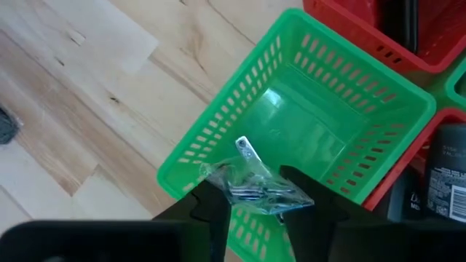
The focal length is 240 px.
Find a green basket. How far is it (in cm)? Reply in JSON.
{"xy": [329, 113], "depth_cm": 20.4}
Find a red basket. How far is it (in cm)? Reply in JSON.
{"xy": [450, 115], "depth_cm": 14.0}
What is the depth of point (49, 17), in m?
0.254
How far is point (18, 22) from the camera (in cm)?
25.9
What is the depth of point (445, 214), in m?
0.139
